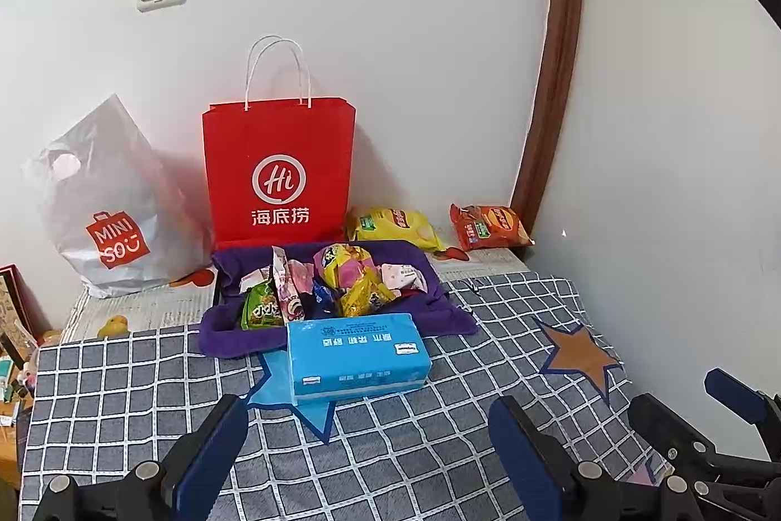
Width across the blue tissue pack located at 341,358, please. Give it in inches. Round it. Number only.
4
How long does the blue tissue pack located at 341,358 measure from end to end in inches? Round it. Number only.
6
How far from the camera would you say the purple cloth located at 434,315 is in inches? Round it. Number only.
18
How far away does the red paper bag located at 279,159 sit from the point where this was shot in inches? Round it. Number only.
19
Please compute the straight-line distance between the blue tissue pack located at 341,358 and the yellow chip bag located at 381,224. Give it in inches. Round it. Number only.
14
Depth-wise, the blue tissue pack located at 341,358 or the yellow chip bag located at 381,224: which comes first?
blue tissue pack
